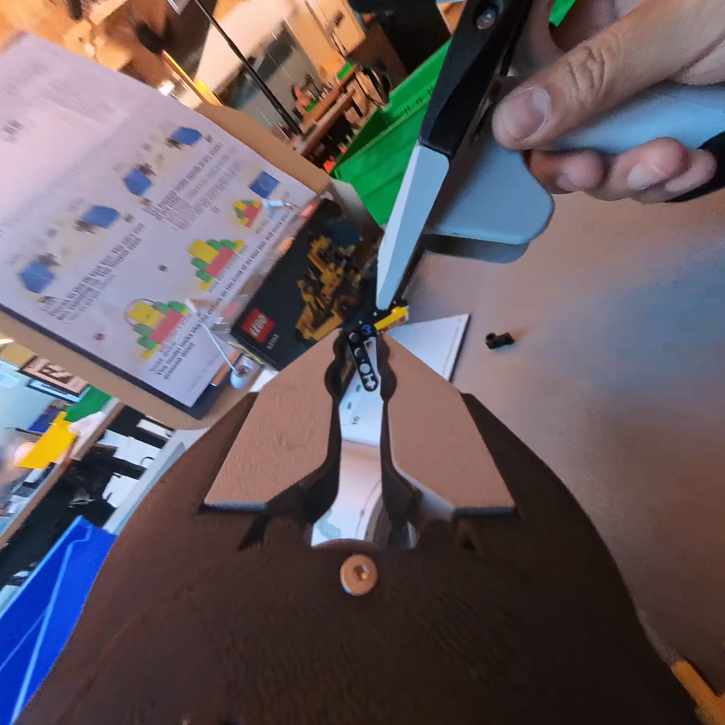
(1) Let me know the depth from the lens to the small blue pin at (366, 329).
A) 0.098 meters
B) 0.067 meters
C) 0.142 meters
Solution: C)
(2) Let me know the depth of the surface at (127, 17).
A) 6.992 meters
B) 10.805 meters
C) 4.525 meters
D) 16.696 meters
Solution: C)
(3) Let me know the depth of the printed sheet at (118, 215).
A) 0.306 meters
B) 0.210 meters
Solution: A)
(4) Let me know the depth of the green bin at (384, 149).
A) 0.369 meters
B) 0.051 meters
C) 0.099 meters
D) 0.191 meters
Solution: A)
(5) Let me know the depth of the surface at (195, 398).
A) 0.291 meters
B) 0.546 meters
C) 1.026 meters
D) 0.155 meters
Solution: A)
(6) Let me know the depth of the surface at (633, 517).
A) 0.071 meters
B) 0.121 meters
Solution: B)
